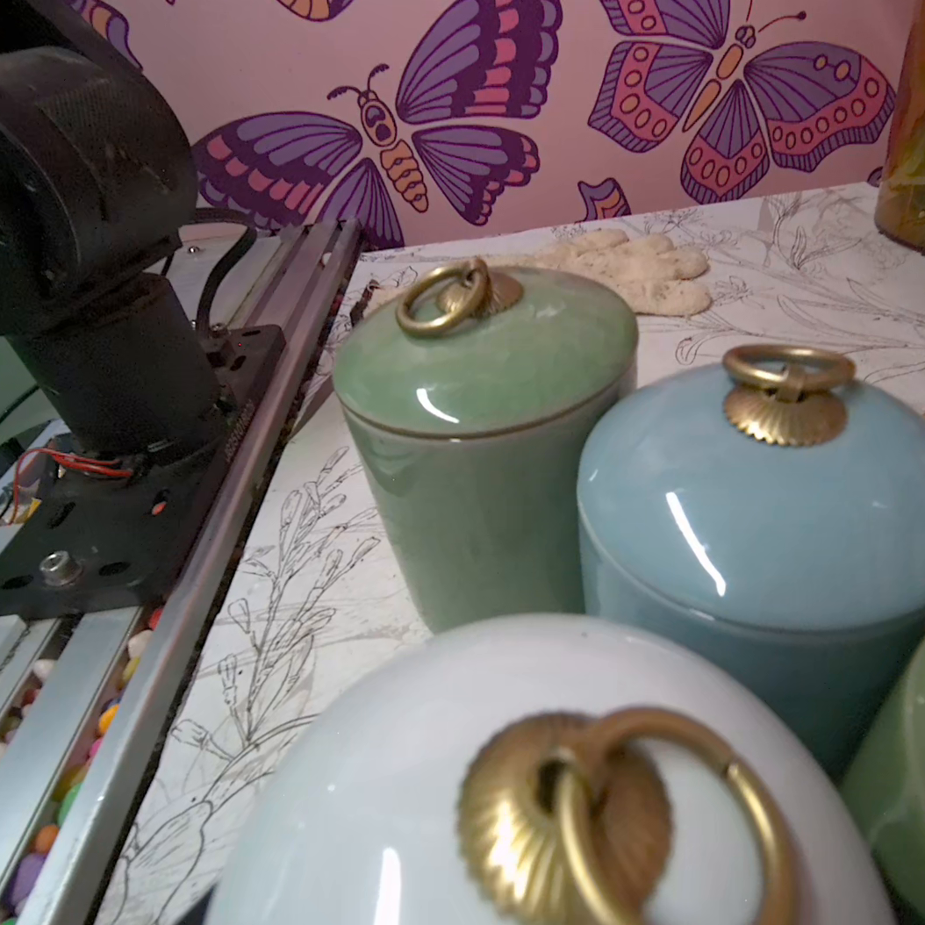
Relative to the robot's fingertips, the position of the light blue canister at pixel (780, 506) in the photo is higher.
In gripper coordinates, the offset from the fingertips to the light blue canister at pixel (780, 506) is 3.8 centimeters right, 4.5 centimeters up and 2.7 centimeters forward.
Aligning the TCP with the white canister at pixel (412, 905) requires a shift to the left.
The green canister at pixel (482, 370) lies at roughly 13.3 centimeters from the camera.
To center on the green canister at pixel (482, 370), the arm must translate left.
